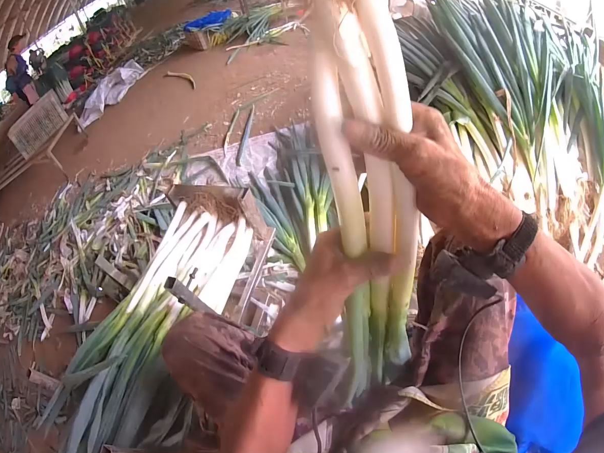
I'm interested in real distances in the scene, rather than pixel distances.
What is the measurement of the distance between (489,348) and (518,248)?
249mm

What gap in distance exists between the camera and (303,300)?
0.31 metres

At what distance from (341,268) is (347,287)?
2.0 cm

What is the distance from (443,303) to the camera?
0.42 meters

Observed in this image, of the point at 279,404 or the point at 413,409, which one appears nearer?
the point at 279,404

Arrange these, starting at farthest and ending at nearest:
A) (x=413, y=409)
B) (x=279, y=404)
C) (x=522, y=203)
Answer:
(x=522, y=203), (x=413, y=409), (x=279, y=404)

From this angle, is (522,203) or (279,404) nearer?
(279,404)

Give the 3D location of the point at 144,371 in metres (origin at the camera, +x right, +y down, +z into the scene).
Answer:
(-0.324, 0.288, 0.523)

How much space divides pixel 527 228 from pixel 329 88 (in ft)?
0.67

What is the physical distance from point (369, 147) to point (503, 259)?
0.15m

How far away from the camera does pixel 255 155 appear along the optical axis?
1.51 meters

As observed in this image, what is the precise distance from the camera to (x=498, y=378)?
0.36 m

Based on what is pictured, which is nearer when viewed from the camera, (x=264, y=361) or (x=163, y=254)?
(x=264, y=361)

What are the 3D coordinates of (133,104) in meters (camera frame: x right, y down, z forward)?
(-1.532, -1.080, 2.356)

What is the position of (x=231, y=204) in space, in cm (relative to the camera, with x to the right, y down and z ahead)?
(-19.9, -6.3, 87.3)

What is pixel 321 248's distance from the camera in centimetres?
33.5

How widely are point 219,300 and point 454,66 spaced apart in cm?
104.2

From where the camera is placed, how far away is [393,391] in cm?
45.7

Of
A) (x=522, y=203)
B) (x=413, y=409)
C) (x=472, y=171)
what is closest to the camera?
(x=472, y=171)

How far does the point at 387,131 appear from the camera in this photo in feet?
0.75

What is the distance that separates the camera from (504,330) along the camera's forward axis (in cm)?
37.8

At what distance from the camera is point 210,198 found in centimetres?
87.9

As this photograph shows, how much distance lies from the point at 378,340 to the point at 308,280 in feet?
0.52
